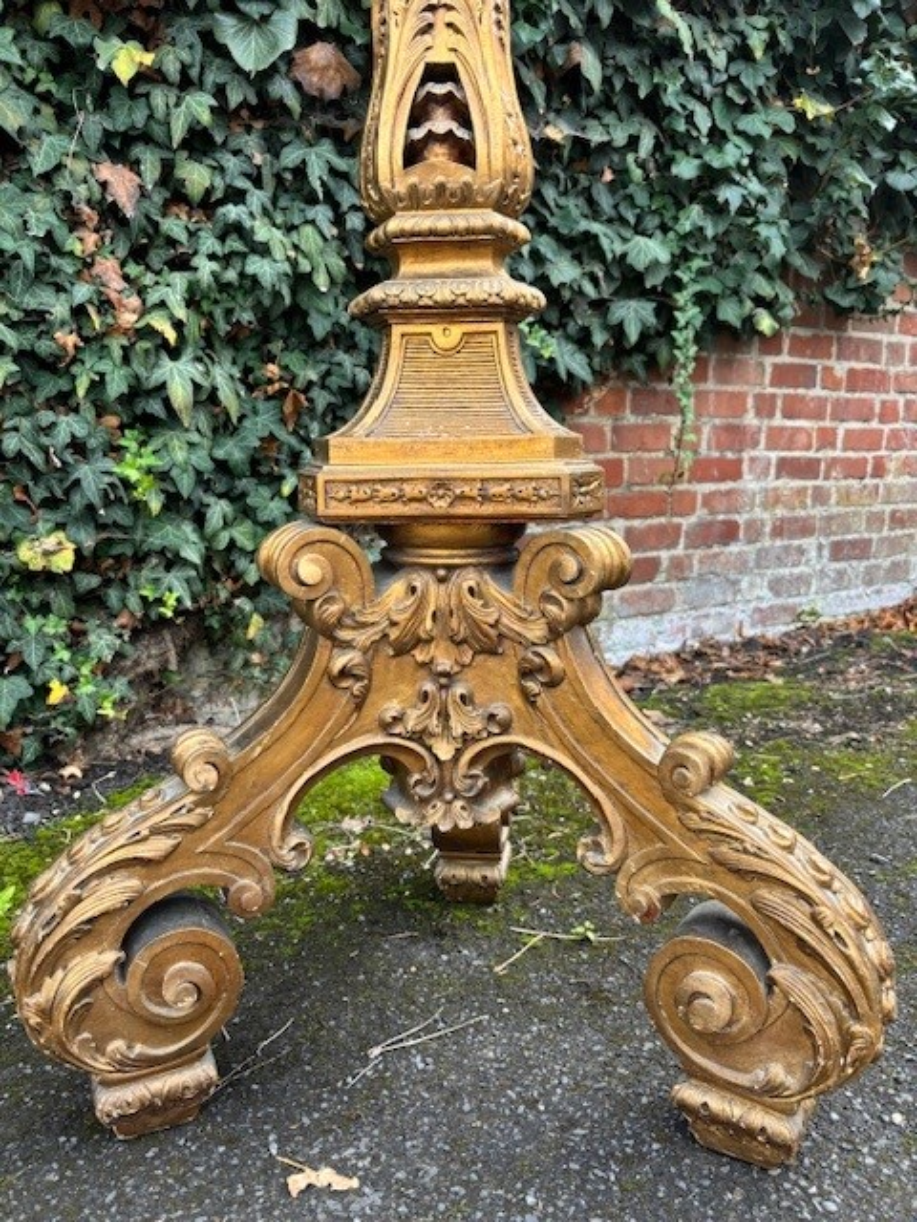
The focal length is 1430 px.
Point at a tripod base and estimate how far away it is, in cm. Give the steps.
Location: (455, 776)
Opposite edges: (73, 844), (868, 905)
Apparent size = √((868 - 73)² + (905 - 844)²) = 797 px
Actual size ≈ 59.4 cm
Depth = focal length × actual size / apparent size = 1430 × 59.4 / 797 = 106.6 cm
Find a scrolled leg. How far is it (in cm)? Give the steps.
Location: (761, 877)
Opposite edges: (532, 550), (812, 1106)
Apparent size = √((812 - 532)² + (1106 - 550)²) = 623 px
Actual size ≈ 45.3 cm
Depth = focal length × actual size / apparent size = 1430 × 45.3 / 623 = 104.0 cm
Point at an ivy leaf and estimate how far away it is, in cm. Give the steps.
Location: (256, 39)
Opposite edges: (218, 41), (295, 37)
Apparent size = √((295 - 218)² + (41 - 37)²) = 77 px
Actual size ≈ 9.9 cm
Depth = focal length × actual size / apparent size = 1430 × 9.9 / 77 = 183.9 cm
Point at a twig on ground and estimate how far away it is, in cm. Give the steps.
Location: (411, 1041)
Opposite edges: (344, 1083), (486, 1014)
Apparent size = √((486 - 344)² + (1083 - 1014)²) = 158 px
Actual size ≈ 13.4 cm
Depth = focal length × actual size / apparent size = 1430 × 13.4 / 158 = 121.3 cm
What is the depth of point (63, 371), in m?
1.802
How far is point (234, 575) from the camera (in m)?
2.022
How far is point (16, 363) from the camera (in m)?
1.762
